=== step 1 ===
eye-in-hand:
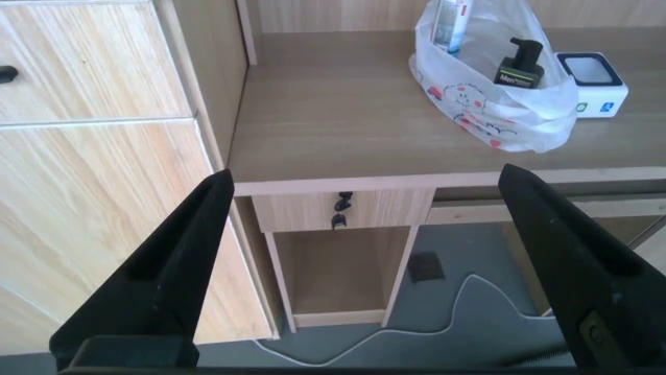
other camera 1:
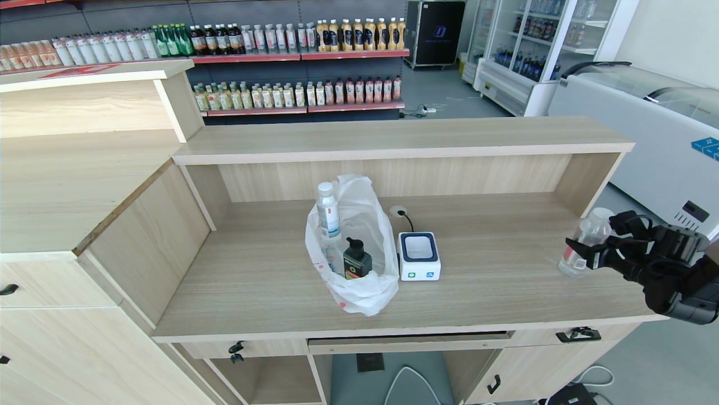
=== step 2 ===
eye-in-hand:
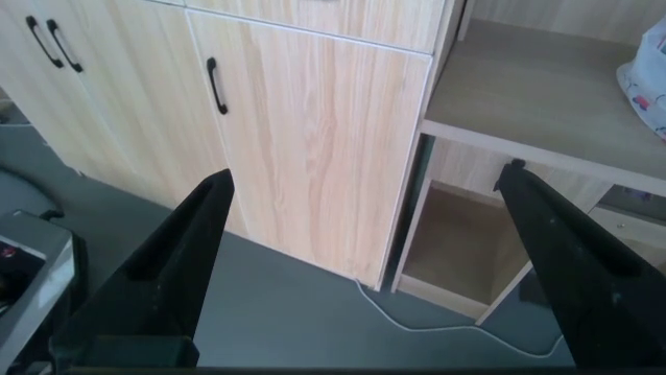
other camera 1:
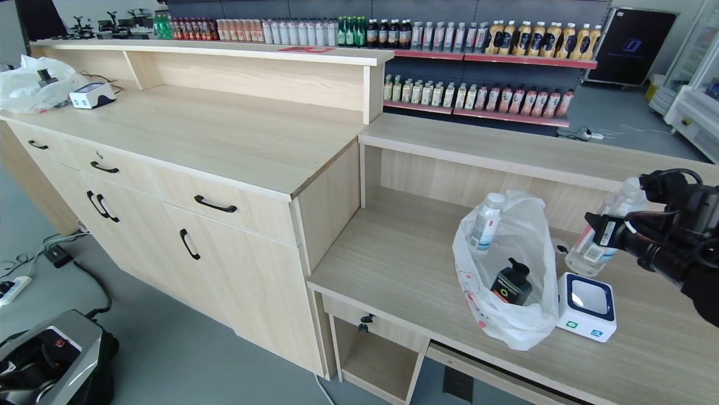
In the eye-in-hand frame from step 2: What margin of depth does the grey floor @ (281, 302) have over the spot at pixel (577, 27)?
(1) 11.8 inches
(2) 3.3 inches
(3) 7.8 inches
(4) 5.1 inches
(1) 11.8 inches

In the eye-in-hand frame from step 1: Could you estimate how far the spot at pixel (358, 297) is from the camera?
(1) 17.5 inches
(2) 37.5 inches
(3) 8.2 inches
(2) 37.5 inches

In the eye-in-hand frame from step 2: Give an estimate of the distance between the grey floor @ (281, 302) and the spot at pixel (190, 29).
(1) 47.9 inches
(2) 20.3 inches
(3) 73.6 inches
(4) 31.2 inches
(4) 31.2 inches

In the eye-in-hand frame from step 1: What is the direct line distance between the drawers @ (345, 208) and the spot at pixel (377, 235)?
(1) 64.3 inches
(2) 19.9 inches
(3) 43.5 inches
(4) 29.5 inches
(2) 19.9 inches

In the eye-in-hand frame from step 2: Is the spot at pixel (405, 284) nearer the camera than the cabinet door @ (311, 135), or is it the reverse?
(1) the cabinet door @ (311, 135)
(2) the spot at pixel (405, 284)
(1) the cabinet door @ (311, 135)

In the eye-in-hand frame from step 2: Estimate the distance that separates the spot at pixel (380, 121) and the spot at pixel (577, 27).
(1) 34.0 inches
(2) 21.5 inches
(2) 21.5 inches

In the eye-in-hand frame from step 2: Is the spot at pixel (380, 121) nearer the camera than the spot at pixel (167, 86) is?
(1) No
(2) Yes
(2) Yes

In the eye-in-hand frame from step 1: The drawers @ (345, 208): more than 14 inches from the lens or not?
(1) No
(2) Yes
(2) Yes

